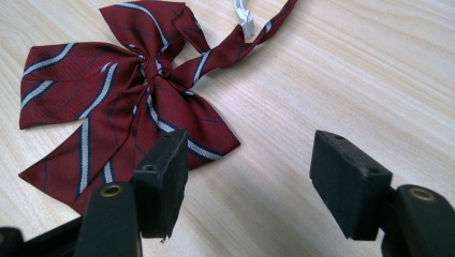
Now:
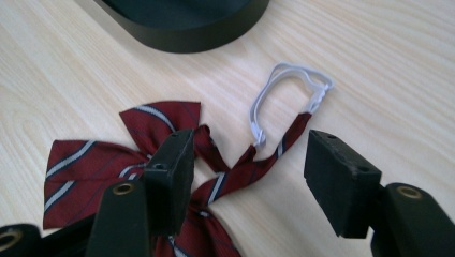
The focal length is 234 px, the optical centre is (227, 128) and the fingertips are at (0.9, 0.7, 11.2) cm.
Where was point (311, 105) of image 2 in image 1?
out of view
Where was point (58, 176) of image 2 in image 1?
[36, 74]
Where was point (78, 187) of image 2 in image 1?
[58, 87]
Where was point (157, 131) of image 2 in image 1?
[139, 24]
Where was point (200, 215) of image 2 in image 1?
[185, 94]
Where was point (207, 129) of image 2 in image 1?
[191, 12]
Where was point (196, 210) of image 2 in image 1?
[182, 90]
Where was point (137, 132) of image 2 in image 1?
[119, 26]
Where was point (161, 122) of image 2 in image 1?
[144, 16]
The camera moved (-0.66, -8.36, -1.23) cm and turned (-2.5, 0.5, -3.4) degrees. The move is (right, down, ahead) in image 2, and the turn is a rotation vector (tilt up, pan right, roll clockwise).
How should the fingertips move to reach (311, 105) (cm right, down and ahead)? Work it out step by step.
Same point in image 1: out of view, so can't triangulate
Depth by eye ≈ 17.7 cm
Right of the camera = (x − centre x) × depth ÷ focal length = (311 − 227) × 17.7 ÷ 234 = 6.4 cm
Down from the camera = (y − centre y) × depth ÷ focal length = (105 − 128) × 17.7 ÷ 234 = -1.7 cm
Offset = (right, down, depth) − fingertips = (6.4, -1.7, 17.7) − (0.9, 0.7, 11.2) = (5.5, -2.4, 6.5) cm
Between the fingers? no
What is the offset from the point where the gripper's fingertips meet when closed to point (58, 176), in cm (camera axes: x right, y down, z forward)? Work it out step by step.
Same point in image 1: (36, 74)
Lens distortion: small
Without the rotation = (36, 74) rotated by (2.5, -0.5, 3.4) degrees = (34, 51)
Parallax in y = 51 − 176 = -125 px
Pixels from centre = 51 − 128 = -77 px
Depth = (focal length × move down − pixels from centre × move ahead) ÷ parallax = (234 × (-8.36) − (-77) × (-1.23)) ÷ (-125) = (-1956.24 − 94.71) ÷ (-125) = -2050.95 ÷ (-125) = 16.4 cm
Right of the camera = (x − centre x) × depth ÷ focal length = (58 − 227) × 16.4 ÷ 234 = -11.8 cm
Down from the camera = (y − centre y) × depth ÷ focal length = (176 − 128) × 16.4 ÷ 234 = 3.4 cm
Offset = (right, down, depth) − fingertips = (-11.8, 3.4, 16.4) − (0.9, 0.7, 11.2) = (-12.7, 2.7, 5.2) cm
Between the fingers? no
